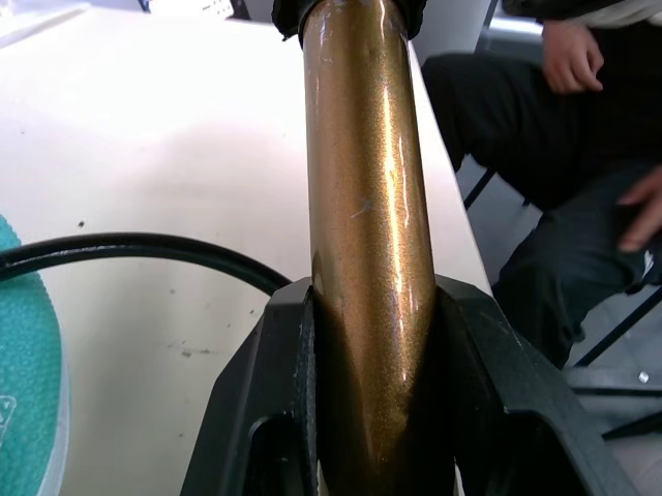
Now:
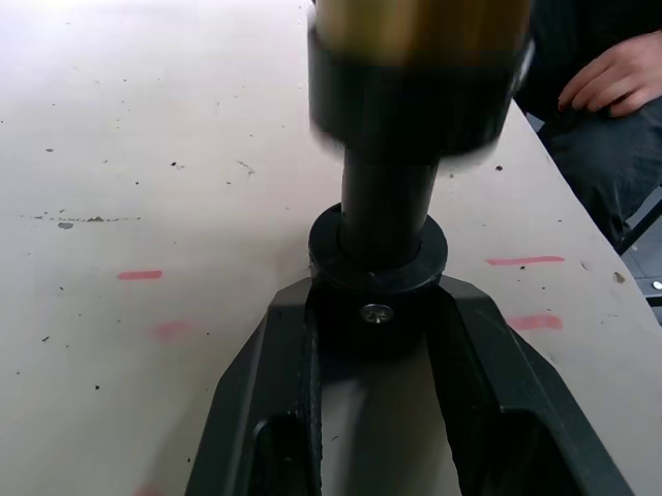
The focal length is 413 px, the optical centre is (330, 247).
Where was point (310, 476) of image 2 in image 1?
on the gripper
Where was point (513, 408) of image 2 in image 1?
on the gripper
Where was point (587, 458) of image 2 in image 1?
on the gripper
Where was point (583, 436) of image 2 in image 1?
on the gripper
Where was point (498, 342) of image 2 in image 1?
on the gripper
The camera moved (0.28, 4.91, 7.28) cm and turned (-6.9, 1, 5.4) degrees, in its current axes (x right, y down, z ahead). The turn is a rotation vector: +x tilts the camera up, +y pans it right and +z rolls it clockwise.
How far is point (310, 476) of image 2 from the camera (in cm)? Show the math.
In image 1: it moves with the camera, so can't triangulate
Depth by eye: about 6.4 cm
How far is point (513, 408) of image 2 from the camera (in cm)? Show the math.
In image 1: it moves with the camera, so can't triangulate
Depth by eye: about 5.9 cm
